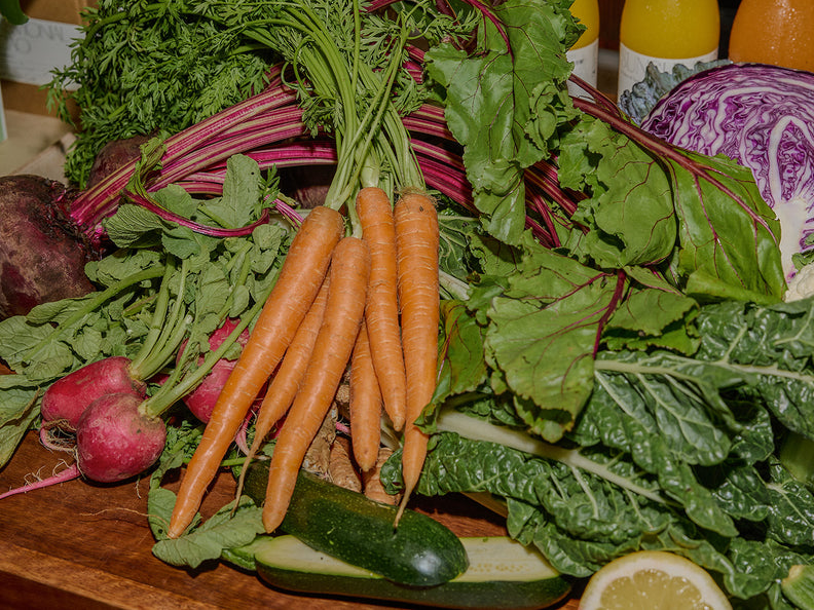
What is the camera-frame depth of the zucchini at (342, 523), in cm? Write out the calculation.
Opposite edges: (244, 488), (467, 570)
True size parallel to the image plane ~ 11.8 cm
Size in pixels = sqrt((467 - 244)**2 + (570 - 488)**2) = 238 px
Focal length ~ 1740 px
Distance = focal length * true size / size in pixels = 1740 * 11.8 / 238 = 86.3 cm
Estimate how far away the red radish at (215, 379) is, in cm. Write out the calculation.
Opposite edges: (237, 320), (192, 413)
True size parallel to the image plane ~ 5.4 cm
Size in pixels = sqrt((237 - 192)**2 + (413 - 320)**2) = 103 px
Distance = focal length * true size / size in pixels = 1740 * 5.4 / 103 = 91.2 cm
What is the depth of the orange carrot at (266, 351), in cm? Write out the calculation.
Opposite edges: (332, 210), (174, 536)
True size parallel to the image plane ~ 18.9 cm
Size in pixels = sqrt((332 - 174)**2 + (536 - 210)**2) = 362 px
Distance = focal length * true size / size in pixels = 1740 * 18.9 / 362 = 90.8 cm
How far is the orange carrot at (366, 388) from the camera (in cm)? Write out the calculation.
Opposite edges: (365, 324), (364, 472)
True size parallel to the image plane ~ 7.7 cm
Size in pixels = sqrt((365 - 364)**2 + (472 - 324)**2) = 148 px
Distance = focal length * true size / size in pixels = 1740 * 7.7 / 148 = 90.5 cm
